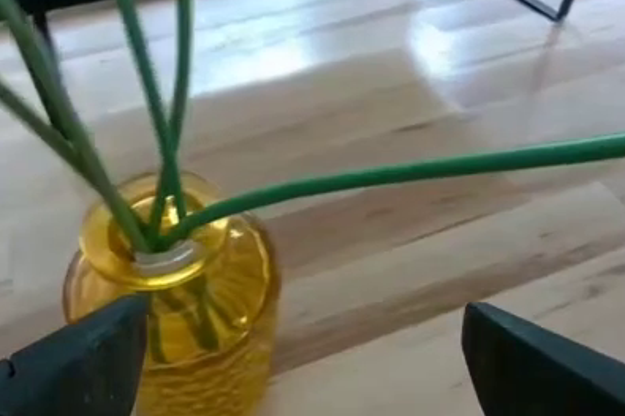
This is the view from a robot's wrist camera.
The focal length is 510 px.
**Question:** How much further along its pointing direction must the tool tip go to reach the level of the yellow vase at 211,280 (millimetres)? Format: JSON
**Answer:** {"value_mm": 43}

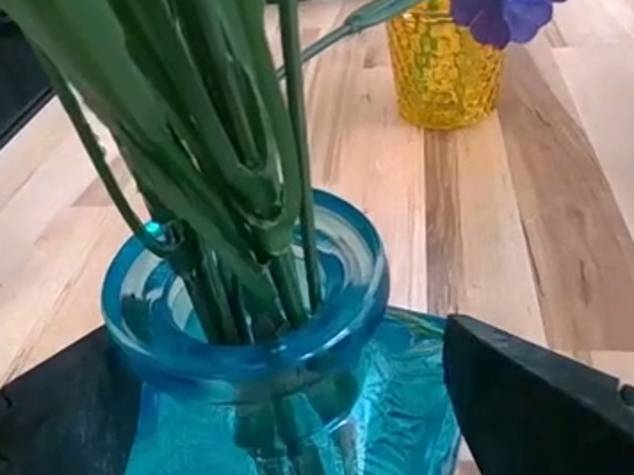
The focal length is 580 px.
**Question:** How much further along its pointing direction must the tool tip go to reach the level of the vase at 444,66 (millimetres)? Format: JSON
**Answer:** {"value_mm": 247}

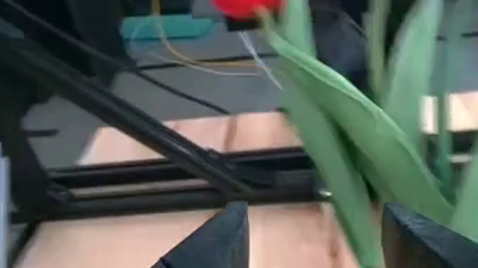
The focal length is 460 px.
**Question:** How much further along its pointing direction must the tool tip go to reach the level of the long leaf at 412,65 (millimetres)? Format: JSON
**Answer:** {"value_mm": 76}

